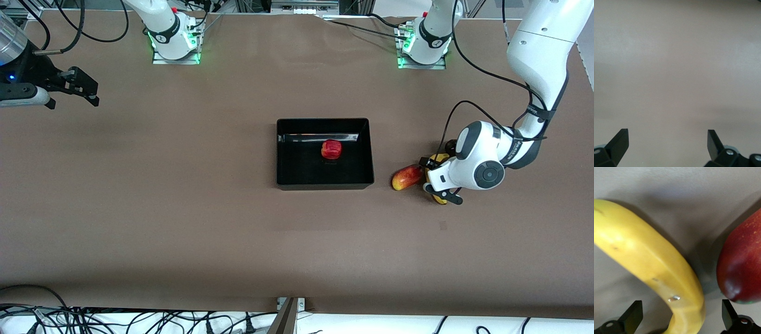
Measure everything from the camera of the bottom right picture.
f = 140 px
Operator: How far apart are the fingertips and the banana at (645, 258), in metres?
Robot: 0.087 m
